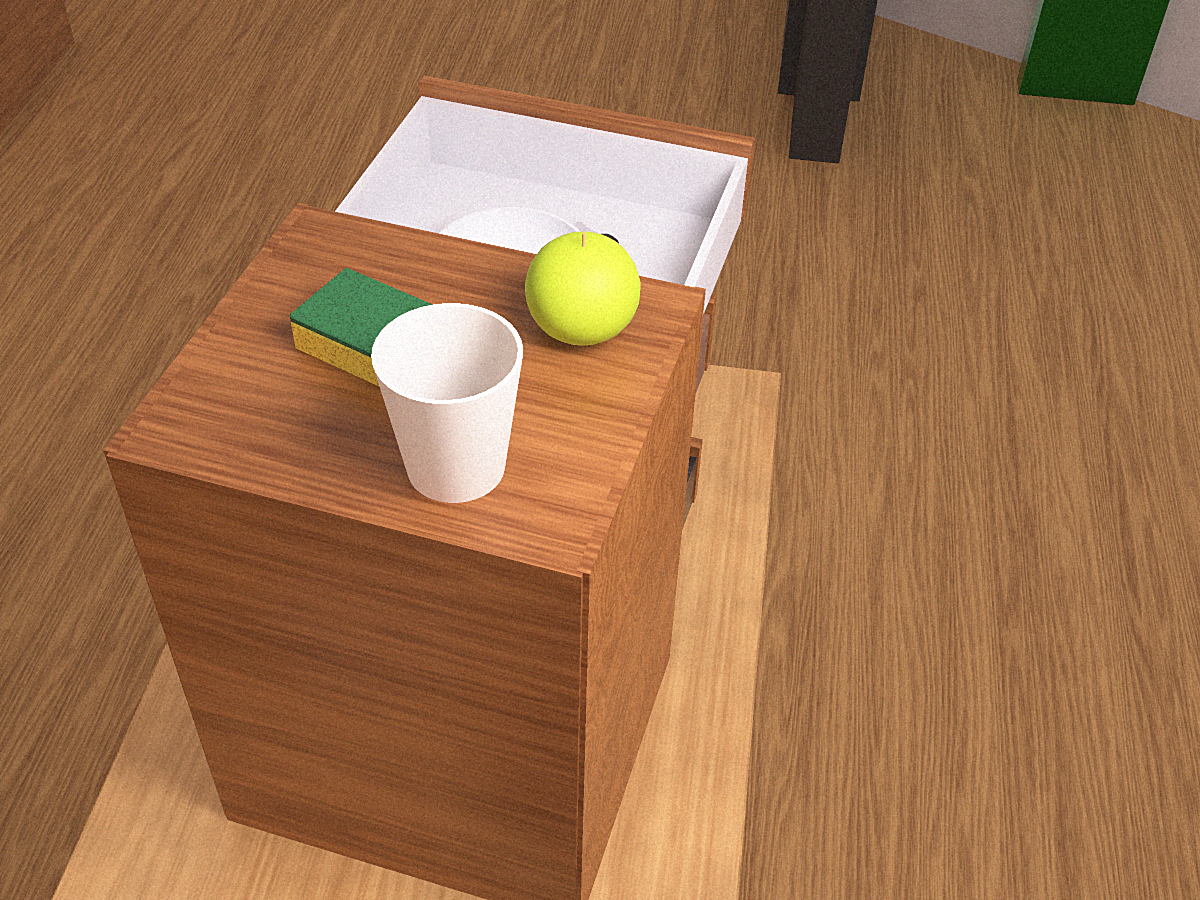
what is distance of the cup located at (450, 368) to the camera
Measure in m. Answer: 0.877 m
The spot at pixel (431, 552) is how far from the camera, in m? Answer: 0.857 m
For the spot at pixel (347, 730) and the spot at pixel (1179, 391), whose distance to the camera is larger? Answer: The spot at pixel (1179, 391)
